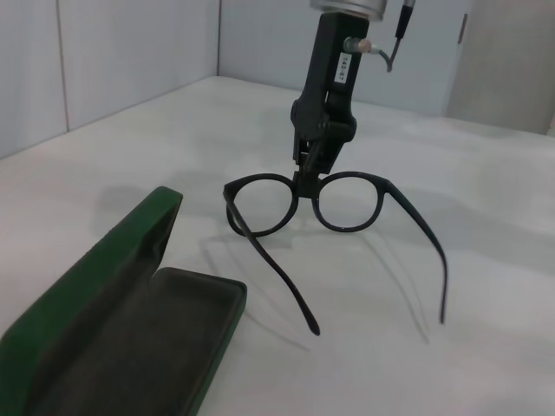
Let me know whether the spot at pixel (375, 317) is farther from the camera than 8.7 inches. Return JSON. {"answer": true}
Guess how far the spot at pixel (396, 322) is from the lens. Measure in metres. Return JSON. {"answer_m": 0.365}
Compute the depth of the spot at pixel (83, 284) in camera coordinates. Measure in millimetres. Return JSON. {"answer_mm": 241}
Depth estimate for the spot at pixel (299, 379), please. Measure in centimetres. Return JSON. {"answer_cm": 31.0}
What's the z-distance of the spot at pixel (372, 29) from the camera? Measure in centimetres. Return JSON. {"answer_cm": 82.5}
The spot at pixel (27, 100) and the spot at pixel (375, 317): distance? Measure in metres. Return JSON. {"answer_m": 0.410}
